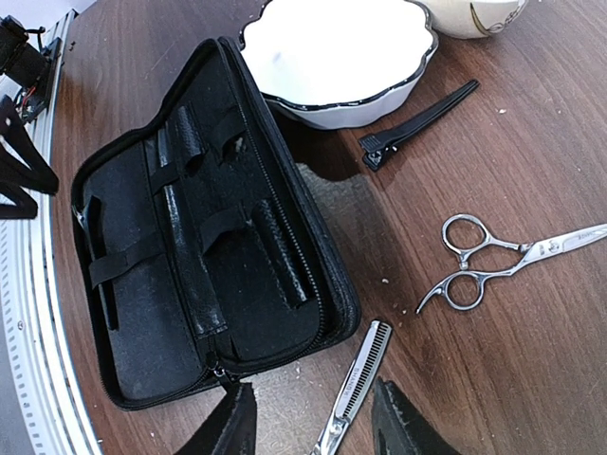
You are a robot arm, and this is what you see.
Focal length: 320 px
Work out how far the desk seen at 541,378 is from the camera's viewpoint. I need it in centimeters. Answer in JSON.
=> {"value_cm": 14.7}
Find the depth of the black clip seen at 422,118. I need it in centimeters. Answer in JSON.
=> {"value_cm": 20.2}
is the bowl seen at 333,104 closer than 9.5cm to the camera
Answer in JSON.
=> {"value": false}
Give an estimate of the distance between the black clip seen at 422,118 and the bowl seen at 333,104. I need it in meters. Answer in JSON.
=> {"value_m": 0.069}
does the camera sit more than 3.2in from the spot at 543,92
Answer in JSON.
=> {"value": true}
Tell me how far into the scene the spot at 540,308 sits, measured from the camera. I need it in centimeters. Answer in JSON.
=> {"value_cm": 15.9}
